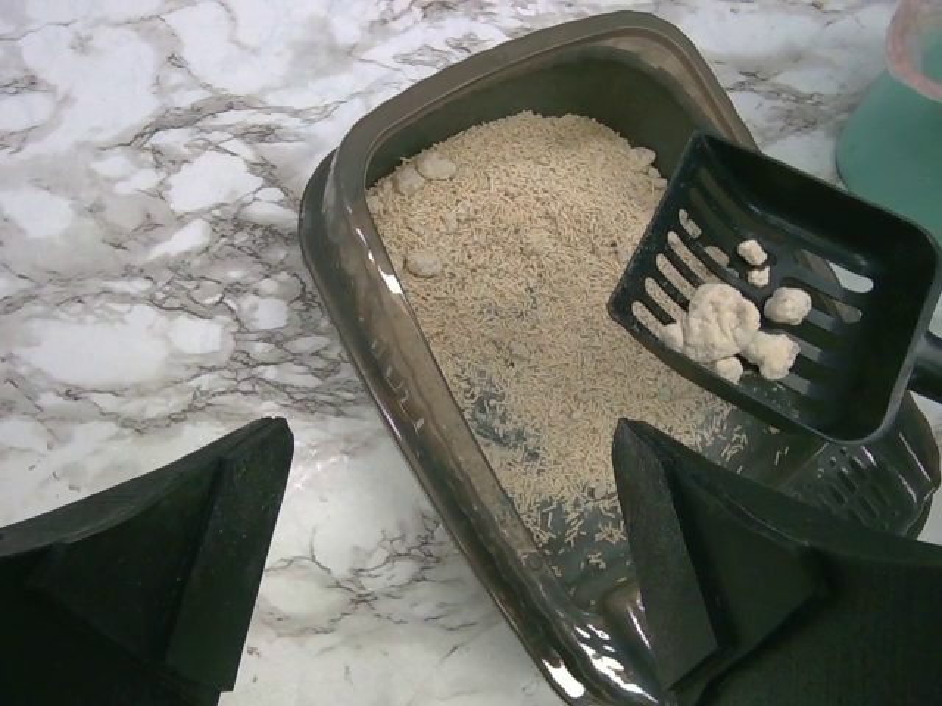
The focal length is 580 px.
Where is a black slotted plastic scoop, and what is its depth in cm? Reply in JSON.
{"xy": [864, 339], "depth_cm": 23.2}
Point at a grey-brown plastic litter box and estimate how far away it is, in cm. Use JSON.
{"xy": [623, 69], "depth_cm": 33.5}
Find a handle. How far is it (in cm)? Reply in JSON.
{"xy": [920, 386], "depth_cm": 22.4}
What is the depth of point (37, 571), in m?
0.06
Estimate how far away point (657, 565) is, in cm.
11.4
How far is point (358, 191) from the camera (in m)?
0.26
